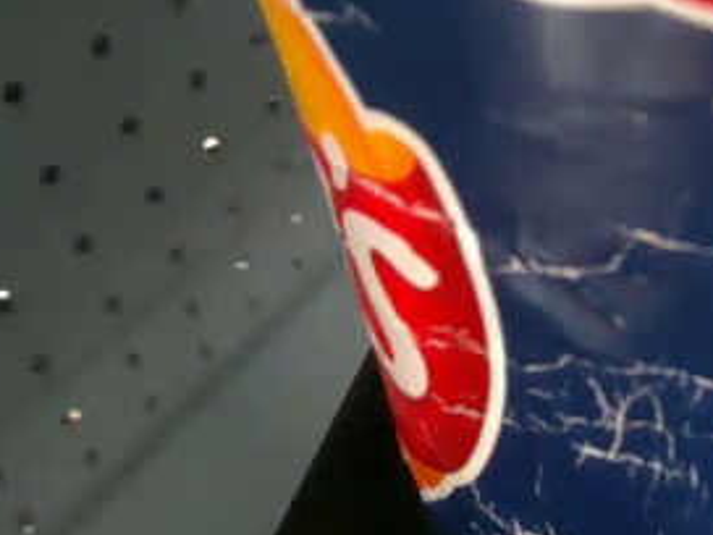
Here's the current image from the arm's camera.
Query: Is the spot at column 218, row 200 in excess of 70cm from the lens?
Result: No
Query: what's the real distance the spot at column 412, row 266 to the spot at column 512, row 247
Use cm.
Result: Roughly 0.8cm
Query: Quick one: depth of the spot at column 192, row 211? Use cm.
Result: Roughly 26.9cm
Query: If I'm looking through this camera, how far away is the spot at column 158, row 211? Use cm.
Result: Roughly 25.6cm
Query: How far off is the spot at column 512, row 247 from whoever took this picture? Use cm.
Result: Roughly 5.1cm
